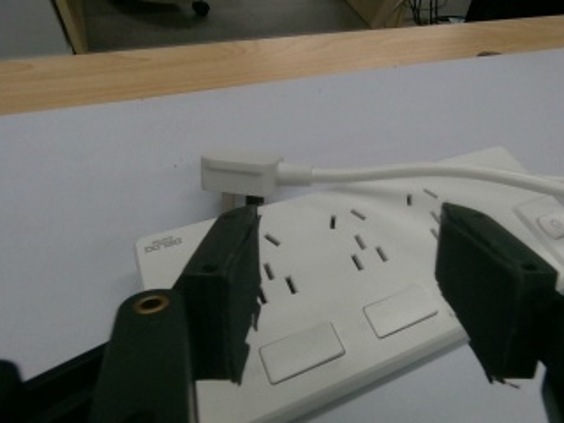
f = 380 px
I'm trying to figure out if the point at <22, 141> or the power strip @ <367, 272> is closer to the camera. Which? the power strip @ <367, 272>
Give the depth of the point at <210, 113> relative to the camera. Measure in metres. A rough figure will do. 0.26 metres
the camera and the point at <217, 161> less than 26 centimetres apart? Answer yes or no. yes
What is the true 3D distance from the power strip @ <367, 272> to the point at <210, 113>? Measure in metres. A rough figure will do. 0.16 metres
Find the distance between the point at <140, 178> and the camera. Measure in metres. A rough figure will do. 0.22 metres
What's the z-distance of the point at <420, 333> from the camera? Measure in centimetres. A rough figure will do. 15 centimetres
